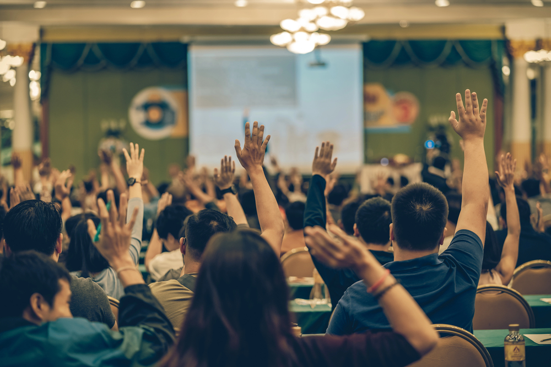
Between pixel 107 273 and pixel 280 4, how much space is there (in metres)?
16.9

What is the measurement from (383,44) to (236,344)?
70.6 ft

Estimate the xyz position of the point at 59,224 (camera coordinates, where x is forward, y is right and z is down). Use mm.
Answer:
(3986, -870, 166)

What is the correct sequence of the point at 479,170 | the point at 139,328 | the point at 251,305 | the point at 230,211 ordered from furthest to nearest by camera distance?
the point at 230,211
the point at 479,170
the point at 139,328
the point at 251,305

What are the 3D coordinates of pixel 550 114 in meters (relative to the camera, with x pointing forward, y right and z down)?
(23.22, 6.45, -1.61)

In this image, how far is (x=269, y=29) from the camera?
22.9 metres

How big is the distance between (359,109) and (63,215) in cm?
1568

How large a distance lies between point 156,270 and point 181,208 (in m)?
0.59

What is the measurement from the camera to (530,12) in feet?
72.3

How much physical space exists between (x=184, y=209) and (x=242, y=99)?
52.3ft

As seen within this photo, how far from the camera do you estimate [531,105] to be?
23859 mm

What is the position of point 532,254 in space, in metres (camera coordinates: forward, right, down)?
(6.88, 1.78, 0.49)

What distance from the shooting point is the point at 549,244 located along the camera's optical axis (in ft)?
22.6

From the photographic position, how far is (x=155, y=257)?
6.17m

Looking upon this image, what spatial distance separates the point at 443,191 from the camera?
9.39 meters

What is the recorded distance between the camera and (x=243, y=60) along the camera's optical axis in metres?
22.2

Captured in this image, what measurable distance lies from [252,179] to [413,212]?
0.74 meters

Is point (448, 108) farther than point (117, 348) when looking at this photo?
Yes

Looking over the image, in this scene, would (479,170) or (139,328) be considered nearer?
(139,328)

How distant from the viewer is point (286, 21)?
49.8ft

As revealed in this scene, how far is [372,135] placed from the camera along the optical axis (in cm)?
2364

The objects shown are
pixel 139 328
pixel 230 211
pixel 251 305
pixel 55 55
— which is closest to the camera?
pixel 251 305

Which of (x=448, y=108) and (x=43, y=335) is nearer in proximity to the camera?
(x=43, y=335)
